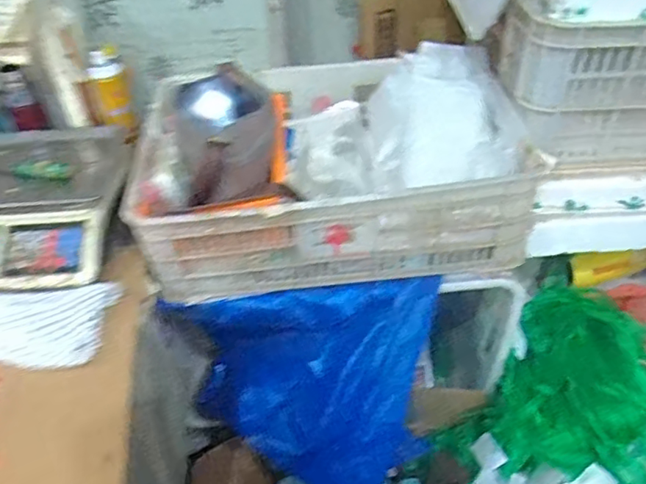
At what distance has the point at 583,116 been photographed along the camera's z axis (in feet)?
2.923

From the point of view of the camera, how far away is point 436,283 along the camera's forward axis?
886mm

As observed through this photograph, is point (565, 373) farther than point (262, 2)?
No

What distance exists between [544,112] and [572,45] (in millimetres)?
97

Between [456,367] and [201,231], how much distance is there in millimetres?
654

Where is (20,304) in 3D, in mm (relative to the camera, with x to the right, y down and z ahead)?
(-403, 83, 732)

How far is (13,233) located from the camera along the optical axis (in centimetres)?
81.4

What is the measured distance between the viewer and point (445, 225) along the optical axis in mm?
815

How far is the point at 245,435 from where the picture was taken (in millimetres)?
958

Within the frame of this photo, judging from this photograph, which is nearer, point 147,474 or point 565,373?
point 147,474

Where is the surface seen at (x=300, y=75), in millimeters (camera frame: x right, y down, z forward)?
(-41, -302, 1045)

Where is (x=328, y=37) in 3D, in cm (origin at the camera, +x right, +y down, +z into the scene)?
(1.0, -43.4, 122.7)

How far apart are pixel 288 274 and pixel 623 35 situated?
56.9cm

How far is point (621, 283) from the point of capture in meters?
1.188

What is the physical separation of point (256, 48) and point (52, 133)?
0.407m

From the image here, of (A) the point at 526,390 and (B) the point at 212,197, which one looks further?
(A) the point at 526,390

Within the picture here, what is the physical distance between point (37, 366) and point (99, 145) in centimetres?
45.0

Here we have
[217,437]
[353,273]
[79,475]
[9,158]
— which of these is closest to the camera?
[79,475]

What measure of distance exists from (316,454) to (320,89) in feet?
2.135

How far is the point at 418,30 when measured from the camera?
3.909 ft

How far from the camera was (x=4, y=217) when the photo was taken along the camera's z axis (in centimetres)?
82.5

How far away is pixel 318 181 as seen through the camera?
1.105 metres

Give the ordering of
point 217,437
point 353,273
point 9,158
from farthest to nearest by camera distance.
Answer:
point 217,437
point 9,158
point 353,273
